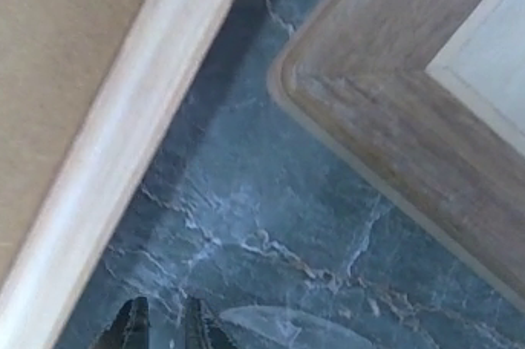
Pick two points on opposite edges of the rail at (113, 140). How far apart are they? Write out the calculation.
Actual span ≈ 1.6 cm
Opposite edges: (83, 125), (150, 159)
Apparent span = √((150 - 83)² + (159 - 125)²) = 75 px
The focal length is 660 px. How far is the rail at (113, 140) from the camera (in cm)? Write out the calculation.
Distance = focal length · actual span / apparent span = 660 · 1.6 / 75 = 14.1 cm
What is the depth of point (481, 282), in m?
0.162
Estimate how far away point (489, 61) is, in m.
0.128
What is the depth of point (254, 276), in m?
0.161
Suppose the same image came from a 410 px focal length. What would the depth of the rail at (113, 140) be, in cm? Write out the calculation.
Distance = focal length · actual span / apparent span = 410 · 1.6 / 75 = 8.7 cm
